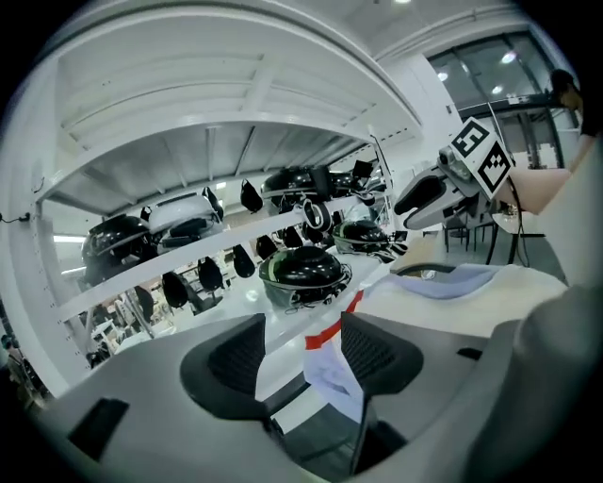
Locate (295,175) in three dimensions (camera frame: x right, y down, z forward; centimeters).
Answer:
(-2.8, -32.8, 66.6)

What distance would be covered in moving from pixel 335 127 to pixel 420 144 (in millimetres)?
4070

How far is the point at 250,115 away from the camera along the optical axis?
0.43 m

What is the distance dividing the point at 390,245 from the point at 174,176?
1518 millimetres

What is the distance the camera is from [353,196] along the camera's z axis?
2.442 ft

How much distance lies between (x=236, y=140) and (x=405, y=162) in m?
4.50

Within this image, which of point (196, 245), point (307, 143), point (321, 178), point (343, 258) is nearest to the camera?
point (196, 245)

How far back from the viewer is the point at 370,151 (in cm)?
385.7

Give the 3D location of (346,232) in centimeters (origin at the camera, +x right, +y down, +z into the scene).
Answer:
(36.1, -8.0, 111.3)

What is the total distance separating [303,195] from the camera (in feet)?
2.08

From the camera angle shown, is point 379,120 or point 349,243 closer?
point 349,243

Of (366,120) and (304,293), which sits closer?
(304,293)

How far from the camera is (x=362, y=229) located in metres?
1.06

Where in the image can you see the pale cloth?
(335,372)

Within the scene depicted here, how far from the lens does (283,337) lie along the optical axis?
1.665 ft

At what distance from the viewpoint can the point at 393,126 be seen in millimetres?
2570

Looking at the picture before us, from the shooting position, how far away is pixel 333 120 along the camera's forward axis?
2110 mm

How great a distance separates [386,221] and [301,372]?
4.87 m
